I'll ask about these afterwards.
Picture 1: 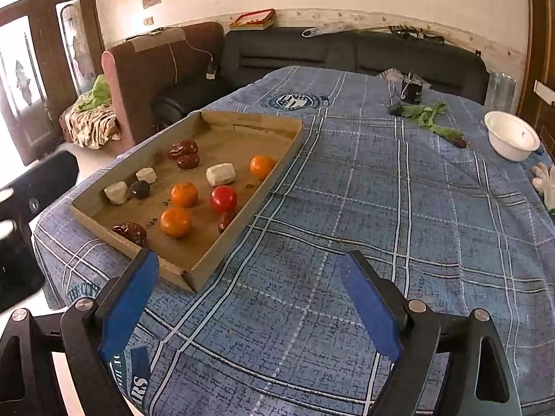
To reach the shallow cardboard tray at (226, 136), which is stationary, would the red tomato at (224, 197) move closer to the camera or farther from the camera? Farther
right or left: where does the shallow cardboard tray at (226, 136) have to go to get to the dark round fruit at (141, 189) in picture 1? Left
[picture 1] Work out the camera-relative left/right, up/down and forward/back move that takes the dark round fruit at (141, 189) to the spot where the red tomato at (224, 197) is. Right 4.4 inches, down 0.2 inches and back 1.4 inches
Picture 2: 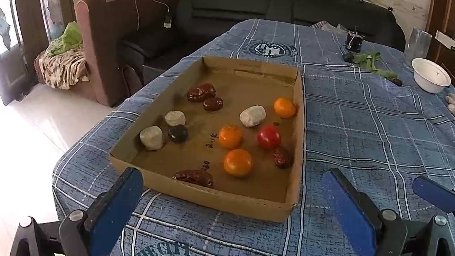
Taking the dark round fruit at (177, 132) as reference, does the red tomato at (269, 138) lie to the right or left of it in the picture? Right
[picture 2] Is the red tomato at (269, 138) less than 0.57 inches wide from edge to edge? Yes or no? No
